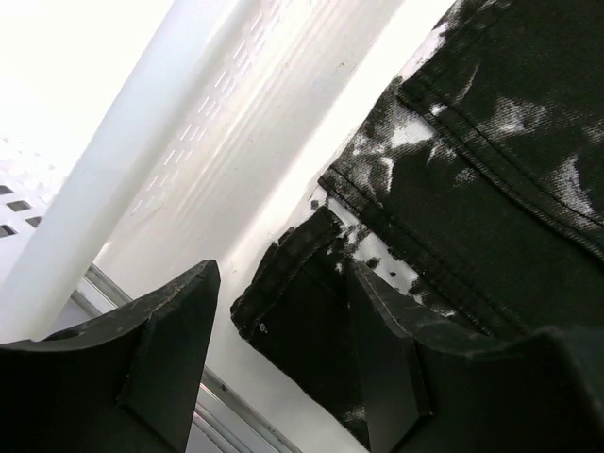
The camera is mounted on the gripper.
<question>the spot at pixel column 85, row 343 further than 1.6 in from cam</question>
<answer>yes</answer>
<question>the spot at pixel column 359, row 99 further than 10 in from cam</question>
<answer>no</answer>
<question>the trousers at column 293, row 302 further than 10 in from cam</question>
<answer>no</answer>
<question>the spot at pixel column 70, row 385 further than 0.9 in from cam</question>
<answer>yes</answer>
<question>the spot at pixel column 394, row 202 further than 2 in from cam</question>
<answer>yes</answer>
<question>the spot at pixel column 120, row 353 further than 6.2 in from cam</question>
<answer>no</answer>
